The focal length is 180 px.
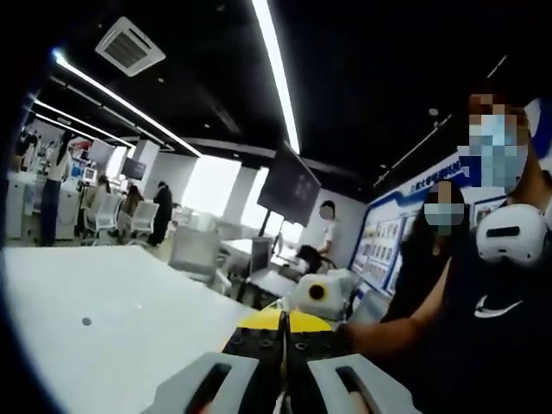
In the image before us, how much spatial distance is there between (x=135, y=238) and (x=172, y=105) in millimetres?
2777

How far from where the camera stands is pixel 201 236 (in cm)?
159.1

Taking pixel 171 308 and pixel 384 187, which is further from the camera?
pixel 384 187

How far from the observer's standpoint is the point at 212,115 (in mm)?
2989

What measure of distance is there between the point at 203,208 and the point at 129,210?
112.34 inches

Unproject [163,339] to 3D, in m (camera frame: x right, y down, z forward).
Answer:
(-0.381, 0.354, 0.391)

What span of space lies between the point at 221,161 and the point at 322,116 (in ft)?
12.577

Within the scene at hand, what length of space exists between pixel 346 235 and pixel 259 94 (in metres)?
3.819

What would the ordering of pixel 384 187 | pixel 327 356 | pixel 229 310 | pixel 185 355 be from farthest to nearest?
pixel 384 187, pixel 229 310, pixel 185 355, pixel 327 356

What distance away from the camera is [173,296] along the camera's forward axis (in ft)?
2.179

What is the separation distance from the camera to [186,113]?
2.955 m

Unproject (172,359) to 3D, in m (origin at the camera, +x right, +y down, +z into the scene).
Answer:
(-0.319, 0.375, 0.333)

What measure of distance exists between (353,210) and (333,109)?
121.06 inches

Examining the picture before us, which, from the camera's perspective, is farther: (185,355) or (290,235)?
(290,235)

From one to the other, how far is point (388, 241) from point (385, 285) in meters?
0.763

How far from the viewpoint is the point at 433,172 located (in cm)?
170.1

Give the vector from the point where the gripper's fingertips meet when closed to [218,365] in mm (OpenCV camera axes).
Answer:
(-23, 4, -72)

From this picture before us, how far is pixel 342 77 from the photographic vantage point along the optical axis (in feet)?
4.726

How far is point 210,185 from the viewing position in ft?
16.811

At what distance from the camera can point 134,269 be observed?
2.223 feet

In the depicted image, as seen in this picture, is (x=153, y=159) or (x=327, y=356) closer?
(x=327, y=356)

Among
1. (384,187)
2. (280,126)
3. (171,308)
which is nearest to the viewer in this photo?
(171,308)

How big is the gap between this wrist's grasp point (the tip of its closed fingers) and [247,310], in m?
0.816

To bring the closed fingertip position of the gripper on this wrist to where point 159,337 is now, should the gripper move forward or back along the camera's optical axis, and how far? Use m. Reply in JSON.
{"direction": "forward", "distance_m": 0.263}

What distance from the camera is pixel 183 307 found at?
61.8 cm

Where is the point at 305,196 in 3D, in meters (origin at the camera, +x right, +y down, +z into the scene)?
(0.132, -0.193, 1.187)

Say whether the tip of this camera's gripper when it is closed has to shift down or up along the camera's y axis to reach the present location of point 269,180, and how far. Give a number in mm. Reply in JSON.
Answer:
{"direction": "up", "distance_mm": 261}
